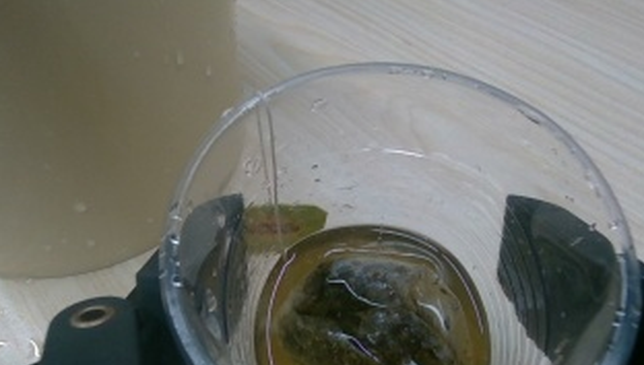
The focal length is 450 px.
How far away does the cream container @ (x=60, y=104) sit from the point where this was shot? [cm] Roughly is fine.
12 centimetres or so.
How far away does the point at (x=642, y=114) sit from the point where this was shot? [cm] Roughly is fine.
23 centimetres or so.
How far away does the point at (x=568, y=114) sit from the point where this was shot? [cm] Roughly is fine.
22 centimetres or so.
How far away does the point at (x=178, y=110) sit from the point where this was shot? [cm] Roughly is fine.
14 centimetres or so.
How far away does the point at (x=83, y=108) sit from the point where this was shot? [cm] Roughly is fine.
12 centimetres or so.
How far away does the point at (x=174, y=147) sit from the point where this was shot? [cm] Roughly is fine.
15 centimetres or so.
